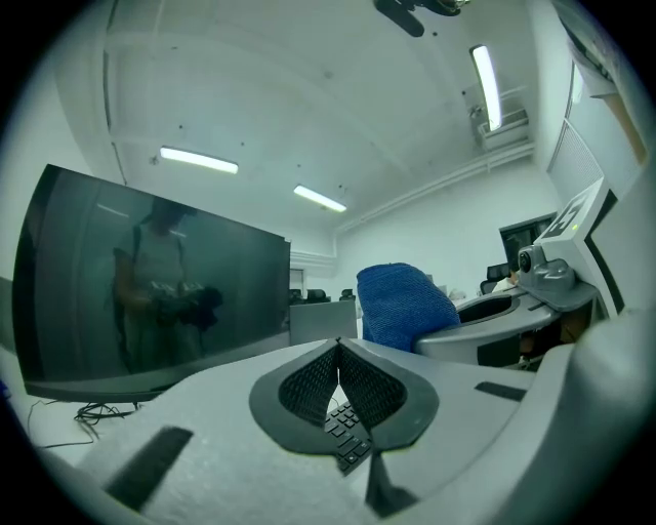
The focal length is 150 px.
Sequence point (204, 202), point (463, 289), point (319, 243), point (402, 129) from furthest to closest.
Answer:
point (319, 243)
point (204, 202)
point (463, 289)
point (402, 129)

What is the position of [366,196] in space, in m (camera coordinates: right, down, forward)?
(0.854, -1.650, 3.673)

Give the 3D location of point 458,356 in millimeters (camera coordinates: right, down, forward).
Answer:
(82, 62, 75)

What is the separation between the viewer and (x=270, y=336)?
1.171ft

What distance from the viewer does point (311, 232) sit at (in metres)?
4.107

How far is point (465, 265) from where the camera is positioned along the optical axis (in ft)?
7.295

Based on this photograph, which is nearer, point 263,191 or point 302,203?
point 263,191

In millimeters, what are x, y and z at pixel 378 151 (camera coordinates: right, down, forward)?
(849, -2035, 2427)

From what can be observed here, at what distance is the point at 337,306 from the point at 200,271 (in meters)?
0.564

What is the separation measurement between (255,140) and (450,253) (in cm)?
390.6

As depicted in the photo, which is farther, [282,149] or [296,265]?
[296,265]

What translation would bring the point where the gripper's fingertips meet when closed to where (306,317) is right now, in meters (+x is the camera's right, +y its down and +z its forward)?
(-0.108, 0.166, 0.477)

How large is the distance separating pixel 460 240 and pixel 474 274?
64.7 centimetres

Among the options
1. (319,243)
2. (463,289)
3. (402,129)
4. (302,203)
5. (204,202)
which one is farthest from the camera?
(319,243)

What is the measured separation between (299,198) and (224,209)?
1720 millimetres

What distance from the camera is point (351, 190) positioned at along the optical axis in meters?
3.451

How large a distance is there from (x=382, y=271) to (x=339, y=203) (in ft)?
10.396

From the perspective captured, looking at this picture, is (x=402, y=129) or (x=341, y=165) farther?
(x=341, y=165)

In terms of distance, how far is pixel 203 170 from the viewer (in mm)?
2204

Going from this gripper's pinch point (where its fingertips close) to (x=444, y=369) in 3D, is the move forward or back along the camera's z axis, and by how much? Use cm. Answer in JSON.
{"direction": "back", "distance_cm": 5.6}

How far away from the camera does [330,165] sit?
2.737 meters

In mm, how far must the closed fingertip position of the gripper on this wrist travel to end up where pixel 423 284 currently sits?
81

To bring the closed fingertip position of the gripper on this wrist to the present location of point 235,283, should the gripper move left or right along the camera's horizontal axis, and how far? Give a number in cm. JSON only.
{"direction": "left", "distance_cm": 22.3}

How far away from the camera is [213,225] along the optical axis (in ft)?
0.916

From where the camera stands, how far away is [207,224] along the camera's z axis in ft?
0.878

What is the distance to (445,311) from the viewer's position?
106 mm

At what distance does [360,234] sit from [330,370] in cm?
393.3
